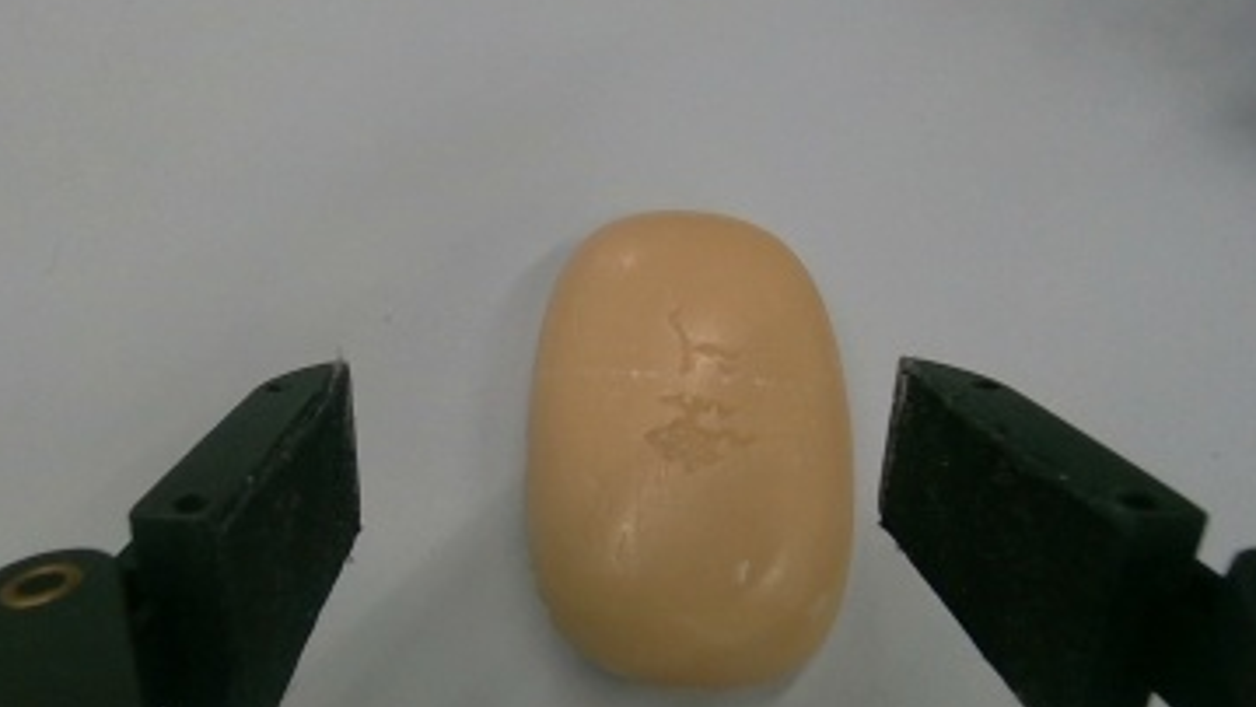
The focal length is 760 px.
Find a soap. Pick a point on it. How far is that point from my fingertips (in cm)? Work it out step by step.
Where the fingertips would meet: at (607, 414), depth ≈ 11.4 cm
Soap: at (690, 446), depth ≈ 12.7 cm
Ahead = object depth − fingertip depth = 12.7 − 11.4 = 1.3 cm
Right of the fingertips ≈ 1.5 cm
Down from the fingertips ≈ 0.6 cm
Straight-line distance = √(ahead² + right² + down²) = √(1.3² + 1.5² + 0.6²) = 2.1 cm
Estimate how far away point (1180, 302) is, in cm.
16.8
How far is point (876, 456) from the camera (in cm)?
15.2
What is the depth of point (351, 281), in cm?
17.3
